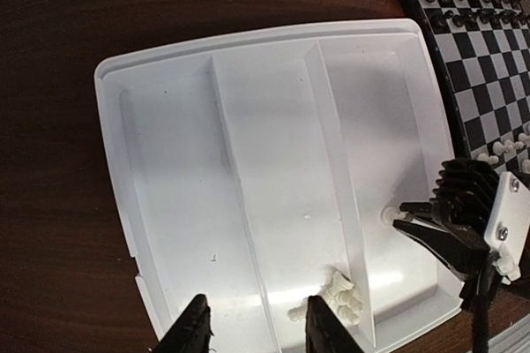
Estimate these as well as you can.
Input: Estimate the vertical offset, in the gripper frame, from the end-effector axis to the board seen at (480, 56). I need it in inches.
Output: up by 3.3in
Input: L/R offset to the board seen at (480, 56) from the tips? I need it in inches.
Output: right by 10.2in
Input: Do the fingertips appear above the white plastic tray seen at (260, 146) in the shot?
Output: no
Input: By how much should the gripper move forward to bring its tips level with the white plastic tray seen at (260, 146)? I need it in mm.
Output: 150mm
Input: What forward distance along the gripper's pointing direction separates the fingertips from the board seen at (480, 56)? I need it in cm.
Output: 23.0cm
